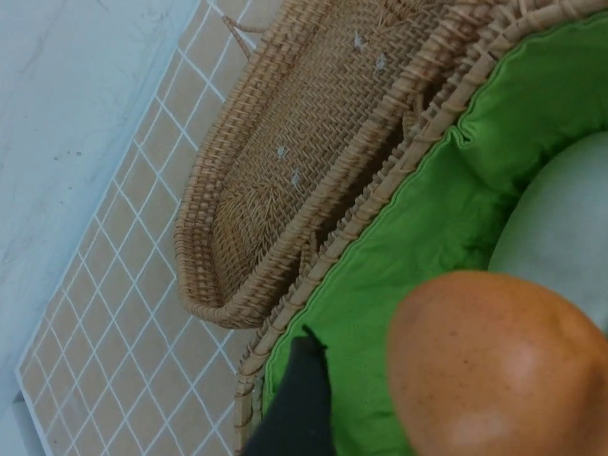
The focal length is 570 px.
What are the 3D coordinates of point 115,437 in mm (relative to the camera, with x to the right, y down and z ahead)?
(-164, 183, 490)

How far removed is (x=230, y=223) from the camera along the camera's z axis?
1.361 ft

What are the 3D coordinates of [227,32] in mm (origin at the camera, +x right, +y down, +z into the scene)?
(-60, -152, 446)

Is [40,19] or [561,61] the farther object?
[40,19]

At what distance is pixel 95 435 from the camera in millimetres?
508

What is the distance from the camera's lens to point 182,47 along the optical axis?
0.48 m

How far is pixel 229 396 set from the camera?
40.5cm

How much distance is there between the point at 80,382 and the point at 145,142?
23.6 centimetres

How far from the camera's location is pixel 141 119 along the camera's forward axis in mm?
509

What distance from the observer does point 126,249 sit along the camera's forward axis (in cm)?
50.1

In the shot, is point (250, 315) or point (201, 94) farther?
point (201, 94)

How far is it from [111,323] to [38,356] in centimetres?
14.1

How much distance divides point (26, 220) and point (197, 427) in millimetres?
250

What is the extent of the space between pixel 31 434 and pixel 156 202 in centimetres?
30.8

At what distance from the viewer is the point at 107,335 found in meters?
0.51

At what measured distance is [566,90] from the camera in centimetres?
21.5

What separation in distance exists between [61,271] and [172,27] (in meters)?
0.27

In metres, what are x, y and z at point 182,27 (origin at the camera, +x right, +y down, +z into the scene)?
(-0.102, -0.168, 0.479)

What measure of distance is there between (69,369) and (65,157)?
0.21 meters

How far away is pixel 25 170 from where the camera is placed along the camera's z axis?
0.48 m

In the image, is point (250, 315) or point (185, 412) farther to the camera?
point (185, 412)

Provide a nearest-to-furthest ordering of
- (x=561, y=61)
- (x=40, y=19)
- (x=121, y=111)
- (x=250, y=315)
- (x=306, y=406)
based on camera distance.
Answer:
(x=306, y=406) < (x=561, y=61) < (x=250, y=315) < (x=40, y=19) < (x=121, y=111)

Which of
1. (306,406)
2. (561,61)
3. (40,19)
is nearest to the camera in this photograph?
(306,406)
